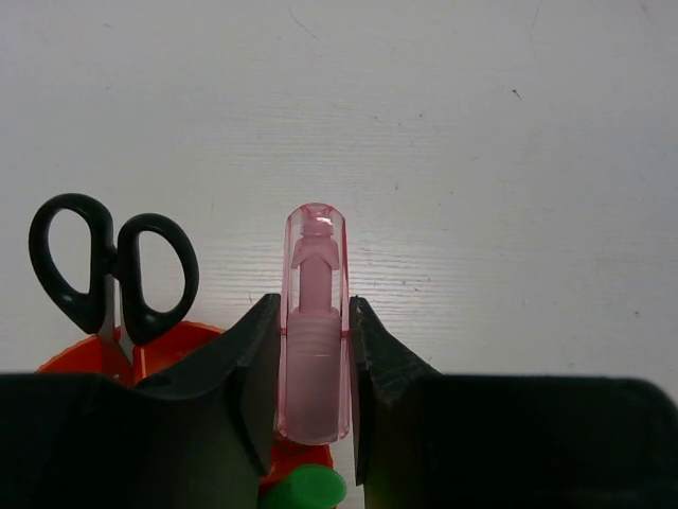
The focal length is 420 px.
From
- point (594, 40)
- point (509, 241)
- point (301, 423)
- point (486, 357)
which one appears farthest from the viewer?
point (594, 40)

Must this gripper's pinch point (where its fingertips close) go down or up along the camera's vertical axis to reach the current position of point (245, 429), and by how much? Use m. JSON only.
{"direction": "down", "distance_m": 0.018}

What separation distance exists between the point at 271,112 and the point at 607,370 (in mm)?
313

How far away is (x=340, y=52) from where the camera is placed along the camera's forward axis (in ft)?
1.119

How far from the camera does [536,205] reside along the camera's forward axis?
0.324 m

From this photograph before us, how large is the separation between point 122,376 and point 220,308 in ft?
0.316

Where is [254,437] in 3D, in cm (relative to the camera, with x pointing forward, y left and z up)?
(9.2, 1.7, -4.0)

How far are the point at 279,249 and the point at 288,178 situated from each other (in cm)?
5.5

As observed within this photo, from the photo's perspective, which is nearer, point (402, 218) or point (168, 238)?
point (168, 238)

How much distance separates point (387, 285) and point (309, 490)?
16.1cm

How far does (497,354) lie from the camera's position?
0.291 meters

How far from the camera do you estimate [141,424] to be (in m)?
0.046

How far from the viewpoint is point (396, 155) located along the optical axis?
323 mm

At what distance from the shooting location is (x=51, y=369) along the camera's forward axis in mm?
175

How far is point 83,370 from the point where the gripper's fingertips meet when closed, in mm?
115

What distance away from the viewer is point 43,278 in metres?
0.161

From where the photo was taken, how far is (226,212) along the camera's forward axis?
29.7 centimetres

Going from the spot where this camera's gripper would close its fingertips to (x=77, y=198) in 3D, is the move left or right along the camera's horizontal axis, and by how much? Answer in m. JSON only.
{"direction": "left", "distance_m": 0.085}

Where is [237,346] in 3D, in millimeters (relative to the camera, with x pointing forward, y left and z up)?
(97, 22, -20)

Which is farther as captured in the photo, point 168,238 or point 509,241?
point 509,241

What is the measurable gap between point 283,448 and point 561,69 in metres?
0.380

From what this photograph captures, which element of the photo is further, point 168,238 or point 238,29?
point 238,29

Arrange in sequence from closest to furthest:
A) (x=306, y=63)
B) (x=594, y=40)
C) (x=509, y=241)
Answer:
(x=509, y=241), (x=306, y=63), (x=594, y=40)

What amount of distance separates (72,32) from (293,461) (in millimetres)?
352

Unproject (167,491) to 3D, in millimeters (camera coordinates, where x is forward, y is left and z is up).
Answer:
(55, 22, -31)

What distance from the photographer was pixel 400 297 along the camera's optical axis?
0.967ft

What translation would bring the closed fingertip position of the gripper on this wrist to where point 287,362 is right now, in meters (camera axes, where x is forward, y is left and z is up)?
(-0.010, 0.009, -0.018)
